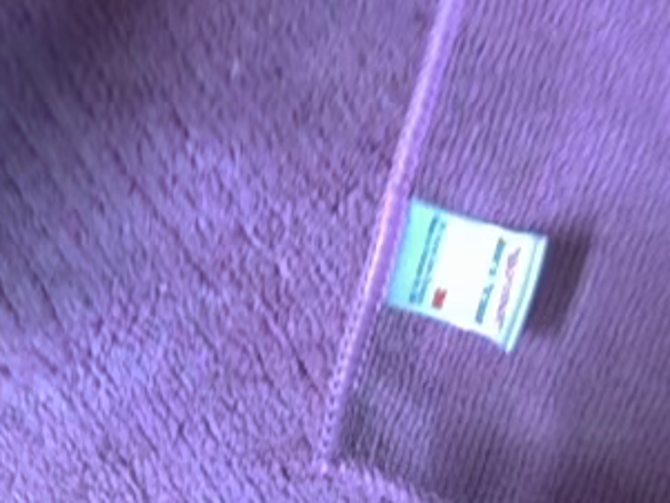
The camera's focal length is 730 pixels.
### How wide is the small white tag where the fingers would close on it? A rough figure will do. Don't use digits.
Twenty-nine millimetres

